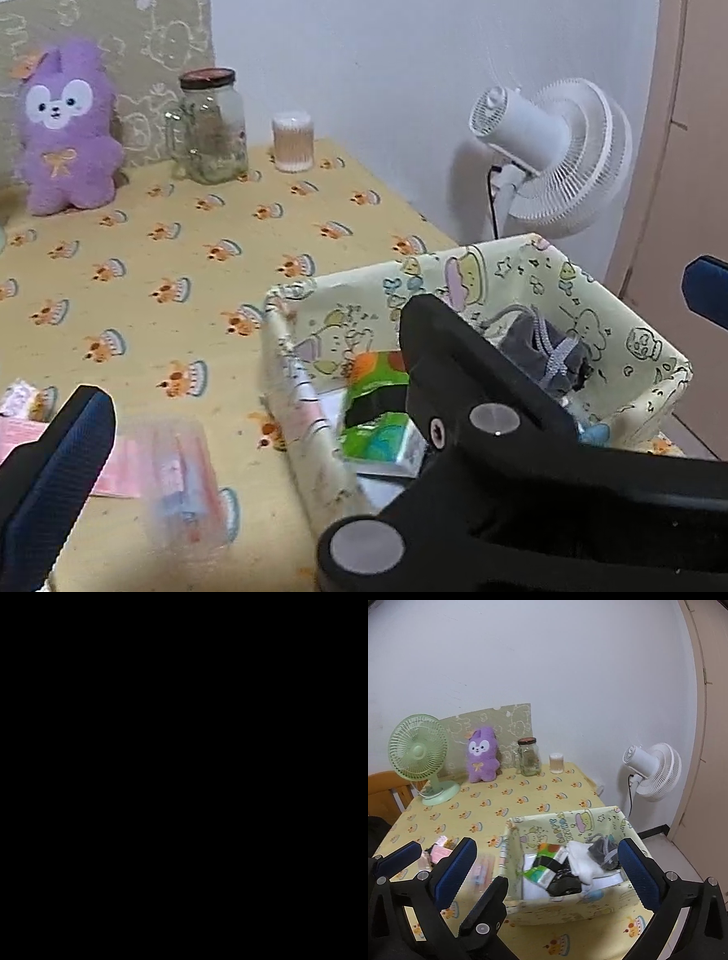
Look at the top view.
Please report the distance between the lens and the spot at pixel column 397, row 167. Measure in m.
0.875
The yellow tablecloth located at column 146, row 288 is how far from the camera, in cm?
42.5
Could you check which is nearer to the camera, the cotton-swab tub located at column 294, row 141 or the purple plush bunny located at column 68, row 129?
purple plush bunny
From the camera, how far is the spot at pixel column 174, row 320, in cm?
39.1
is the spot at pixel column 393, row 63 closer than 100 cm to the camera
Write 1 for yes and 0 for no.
1
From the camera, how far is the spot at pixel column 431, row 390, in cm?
8.3
